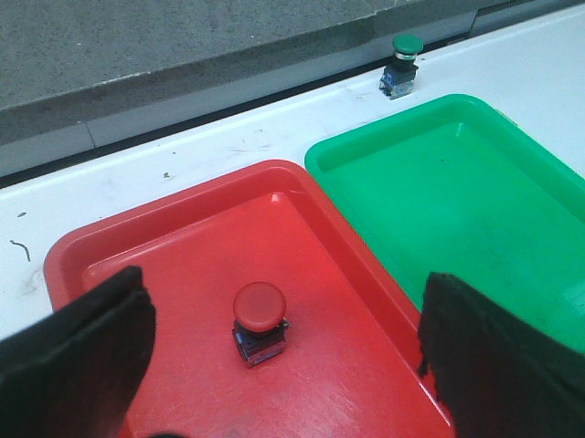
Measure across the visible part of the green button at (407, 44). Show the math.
Actual size ~ 3.7 cm
Endpoints: (393, 44), (422, 44)
Size in pixels = 422 - 393 = 29 px
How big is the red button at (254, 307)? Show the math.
Actual size ~ 3.7 cm
Endpoints: (233, 307), (285, 307)
Size in pixels = 285 - 233 = 52 px
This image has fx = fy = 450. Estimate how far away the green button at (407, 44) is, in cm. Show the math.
Distance from the camera = focal length * actual size / size in pixels = 450 * 3.7 / 29 = 57.4 cm
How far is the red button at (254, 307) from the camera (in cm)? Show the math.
Distance from the camera = focal length * actual size / size in pixels = 450 * 3.7 / 52 = 32.0 cm
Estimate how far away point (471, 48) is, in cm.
68.5
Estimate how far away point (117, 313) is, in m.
0.087
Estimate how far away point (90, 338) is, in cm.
7.9
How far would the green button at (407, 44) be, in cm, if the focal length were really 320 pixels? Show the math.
Distance from the camera = focal length * actual size / size in pixels = 320 * 3.7 / 29 = 40.8 cm
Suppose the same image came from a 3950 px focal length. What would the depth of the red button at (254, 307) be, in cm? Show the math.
Distance from the camera = focal length * actual size / size in pixels = 3950 * 3.7 / 52 = 281.1 cm
